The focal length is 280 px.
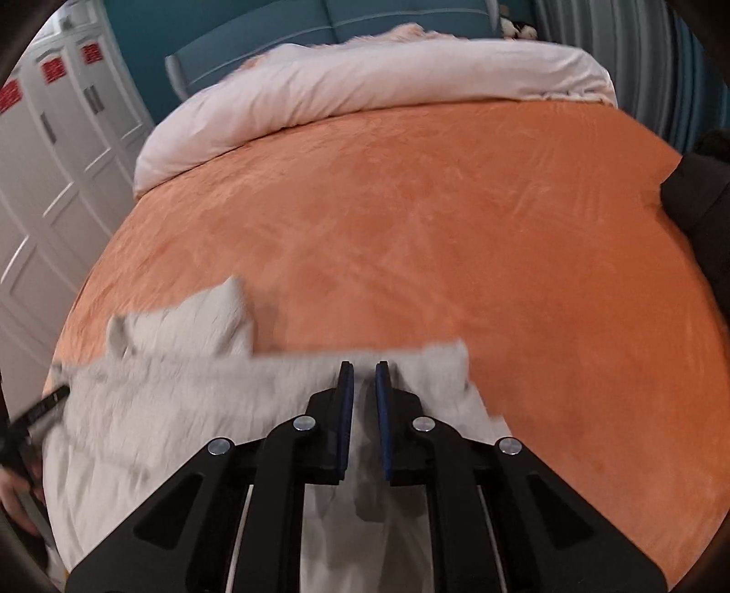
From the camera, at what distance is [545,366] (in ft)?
0.56

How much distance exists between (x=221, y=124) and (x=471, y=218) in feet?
2.52

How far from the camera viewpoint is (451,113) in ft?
1.62

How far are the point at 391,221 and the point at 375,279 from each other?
0.08 m

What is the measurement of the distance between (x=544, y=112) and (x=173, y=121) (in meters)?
1.10

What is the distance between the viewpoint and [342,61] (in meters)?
0.51

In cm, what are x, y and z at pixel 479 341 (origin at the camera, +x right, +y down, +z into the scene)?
(8.4, 3.4, 19.5)

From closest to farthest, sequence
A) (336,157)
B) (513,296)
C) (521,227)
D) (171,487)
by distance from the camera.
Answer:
(171,487), (513,296), (521,227), (336,157)

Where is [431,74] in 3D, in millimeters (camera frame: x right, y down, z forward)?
(155, -537, 499)

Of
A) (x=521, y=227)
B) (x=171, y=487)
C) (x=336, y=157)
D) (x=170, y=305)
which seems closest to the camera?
(x=171, y=487)

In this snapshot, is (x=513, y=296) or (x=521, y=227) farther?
(x=521, y=227)

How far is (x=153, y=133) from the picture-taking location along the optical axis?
64.6cm

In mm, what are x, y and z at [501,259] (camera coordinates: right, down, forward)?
(125, -34, 237)

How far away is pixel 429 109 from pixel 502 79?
24.1 centimetres

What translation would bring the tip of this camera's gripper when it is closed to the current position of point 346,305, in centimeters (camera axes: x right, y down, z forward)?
(-1.9, -2.9, 11.4)

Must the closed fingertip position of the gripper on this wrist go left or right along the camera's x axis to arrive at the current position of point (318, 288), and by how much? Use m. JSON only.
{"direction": "left", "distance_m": 0.048}

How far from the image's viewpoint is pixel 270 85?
0.56 m

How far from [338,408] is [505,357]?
0.488 ft

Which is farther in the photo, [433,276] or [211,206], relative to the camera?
[211,206]

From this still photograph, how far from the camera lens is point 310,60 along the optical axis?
534mm

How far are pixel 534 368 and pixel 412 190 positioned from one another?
25.5 centimetres

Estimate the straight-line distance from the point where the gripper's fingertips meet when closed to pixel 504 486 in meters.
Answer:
0.09

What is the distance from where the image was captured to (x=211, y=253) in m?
0.36

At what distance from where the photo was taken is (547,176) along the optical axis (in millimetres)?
304

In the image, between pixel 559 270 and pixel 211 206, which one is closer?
pixel 559 270

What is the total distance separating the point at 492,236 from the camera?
25.7cm

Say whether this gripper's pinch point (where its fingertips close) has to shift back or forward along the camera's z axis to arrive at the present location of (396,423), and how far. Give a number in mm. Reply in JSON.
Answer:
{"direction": "back", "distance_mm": 52}
